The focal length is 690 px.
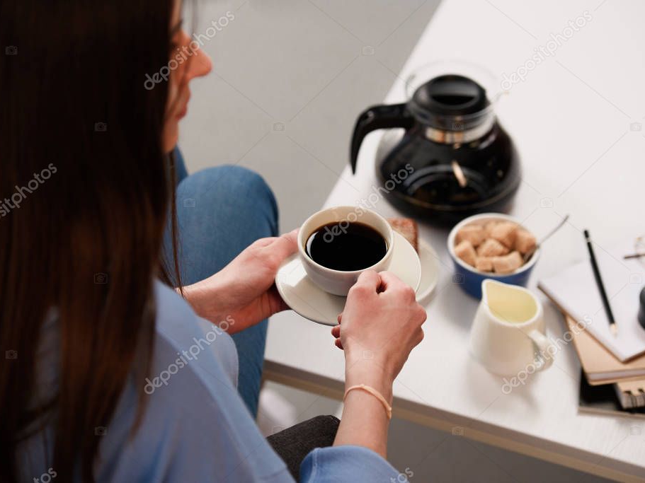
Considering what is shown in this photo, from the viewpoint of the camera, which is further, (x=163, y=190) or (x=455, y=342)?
(x=455, y=342)

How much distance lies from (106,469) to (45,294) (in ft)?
0.56

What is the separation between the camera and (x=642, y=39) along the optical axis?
1.40 m

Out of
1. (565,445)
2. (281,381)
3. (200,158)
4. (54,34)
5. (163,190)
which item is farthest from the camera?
(200,158)

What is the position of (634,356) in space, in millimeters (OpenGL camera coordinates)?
(424, -157, -933)

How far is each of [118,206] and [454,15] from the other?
116cm

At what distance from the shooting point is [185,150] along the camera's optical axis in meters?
2.18

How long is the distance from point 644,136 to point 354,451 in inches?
34.4

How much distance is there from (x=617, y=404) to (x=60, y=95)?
0.79m

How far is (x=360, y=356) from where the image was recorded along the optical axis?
30.9 inches

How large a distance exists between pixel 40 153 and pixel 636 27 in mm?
1316

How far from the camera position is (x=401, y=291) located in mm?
822

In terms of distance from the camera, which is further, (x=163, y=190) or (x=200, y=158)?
(x=200, y=158)

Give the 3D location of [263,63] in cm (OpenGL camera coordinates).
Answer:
(-20, 61, -237)

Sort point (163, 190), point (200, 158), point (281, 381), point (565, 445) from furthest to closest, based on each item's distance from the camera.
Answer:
point (200, 158) → point (281, 381) → point (565, 445) → point (163, 190)

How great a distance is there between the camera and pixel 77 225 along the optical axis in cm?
54

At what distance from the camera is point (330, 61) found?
2.36 metres

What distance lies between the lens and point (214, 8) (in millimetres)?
2644

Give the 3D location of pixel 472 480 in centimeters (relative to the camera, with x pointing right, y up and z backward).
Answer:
(30, -48, -138)

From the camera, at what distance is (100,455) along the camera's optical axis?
0.59m

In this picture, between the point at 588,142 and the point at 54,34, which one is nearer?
the point at 54,34

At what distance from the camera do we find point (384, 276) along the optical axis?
32.8 inches

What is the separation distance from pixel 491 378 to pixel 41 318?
0.64 metres
